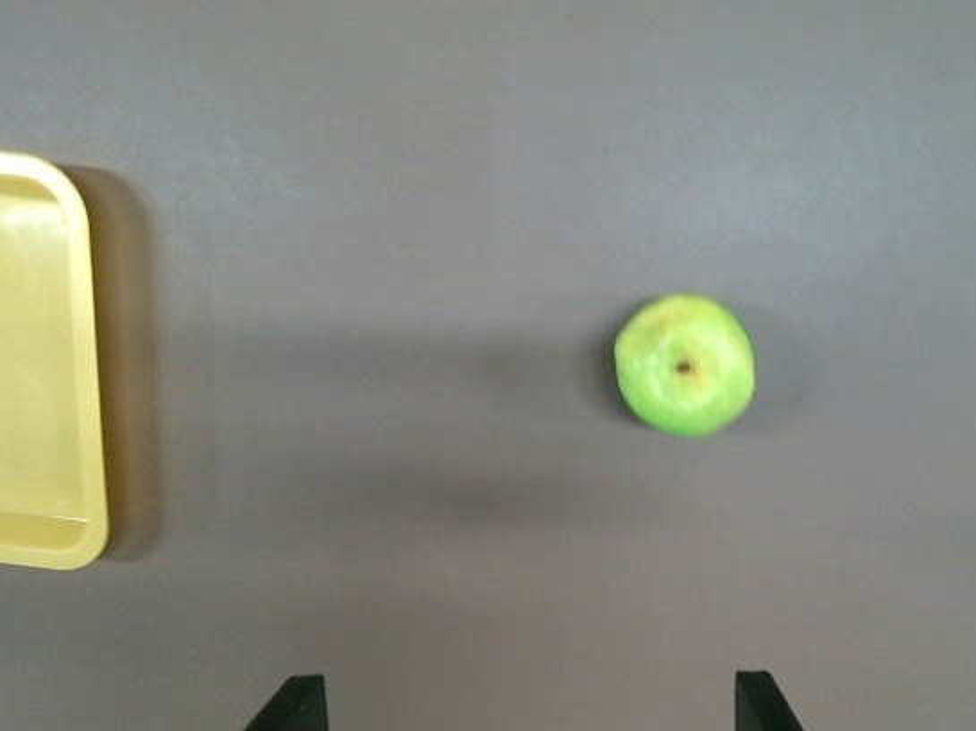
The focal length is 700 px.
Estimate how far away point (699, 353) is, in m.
0.35
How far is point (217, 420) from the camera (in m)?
0.46
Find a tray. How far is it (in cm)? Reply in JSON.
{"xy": [40, 359], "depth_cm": 45.4}
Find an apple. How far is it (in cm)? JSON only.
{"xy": [684, 368], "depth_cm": 35.3}
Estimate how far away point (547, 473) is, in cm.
44.6
